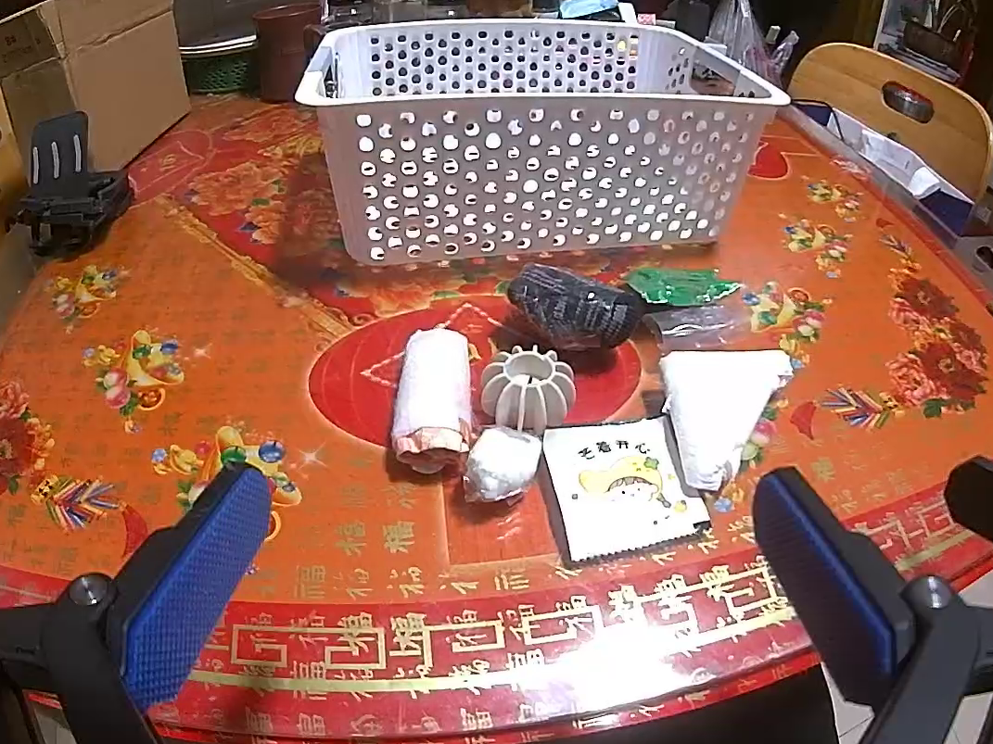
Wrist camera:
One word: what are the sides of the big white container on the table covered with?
Holes
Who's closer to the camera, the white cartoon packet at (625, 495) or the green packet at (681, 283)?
white cartoon packet
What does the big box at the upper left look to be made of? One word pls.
Cardboard
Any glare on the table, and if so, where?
Yes, there's a bright glare patch near the front edge of the table, toward the bottom of the photo.
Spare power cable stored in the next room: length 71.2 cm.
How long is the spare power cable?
The spare power cable is 71.2 cm long.
